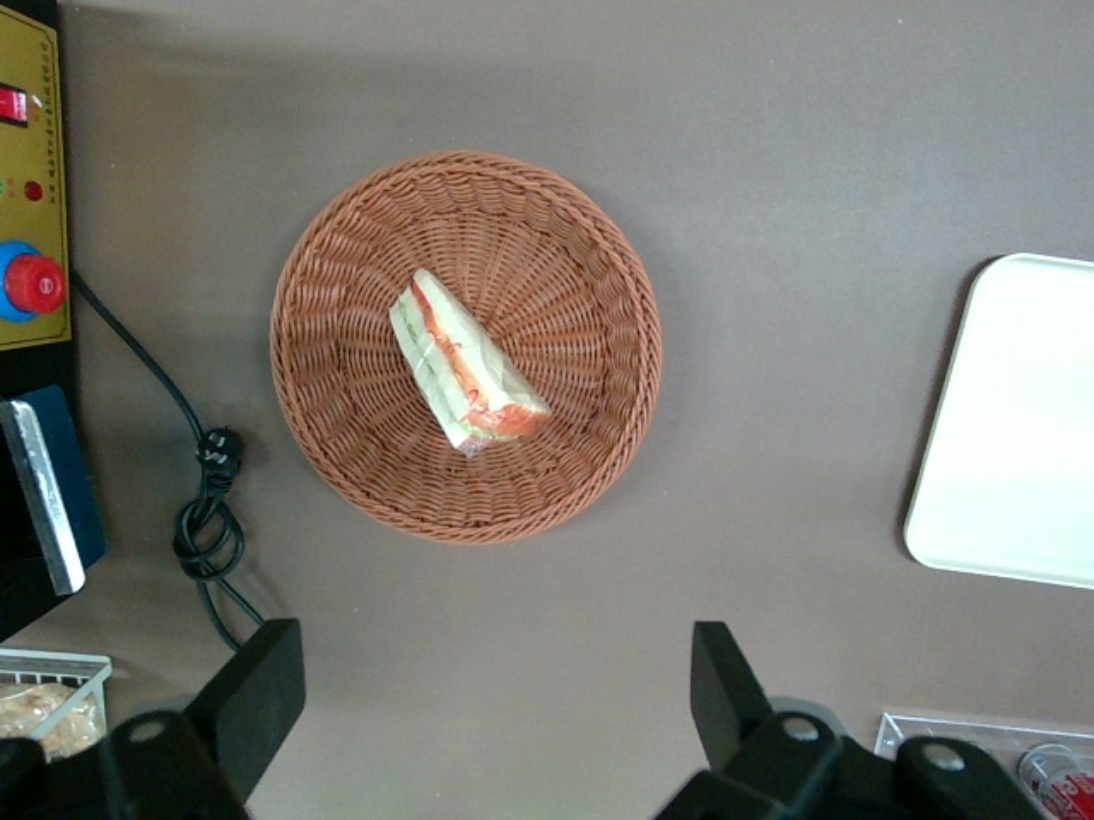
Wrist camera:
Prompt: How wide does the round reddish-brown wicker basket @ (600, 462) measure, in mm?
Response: About 291mm, judging by the image.

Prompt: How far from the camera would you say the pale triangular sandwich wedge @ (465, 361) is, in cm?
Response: It's roughly 45cm from the lens.

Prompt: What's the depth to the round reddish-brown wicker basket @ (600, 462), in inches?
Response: It's roughly 20in from the lens.

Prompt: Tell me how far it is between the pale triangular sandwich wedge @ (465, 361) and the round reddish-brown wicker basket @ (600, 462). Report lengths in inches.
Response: It's about 5in.

